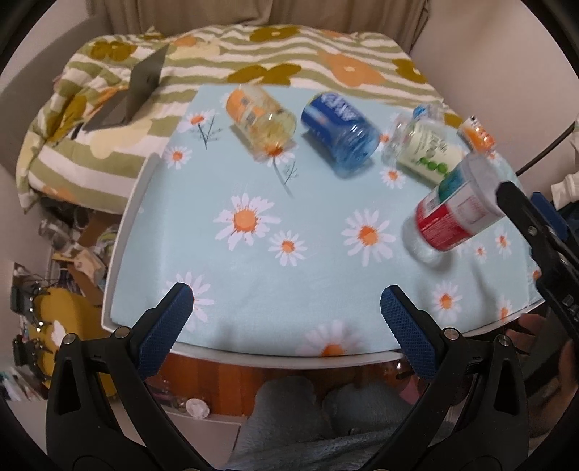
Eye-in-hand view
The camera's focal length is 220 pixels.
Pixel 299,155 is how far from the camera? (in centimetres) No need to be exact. Roughly 28 centimetres from the viewpoint.
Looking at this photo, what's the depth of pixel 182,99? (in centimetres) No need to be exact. Around 58 centimetres.
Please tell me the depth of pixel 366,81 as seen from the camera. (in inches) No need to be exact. It's about 28 inches away.
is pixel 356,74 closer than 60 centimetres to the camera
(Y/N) N
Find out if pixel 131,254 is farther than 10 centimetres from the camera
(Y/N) Y
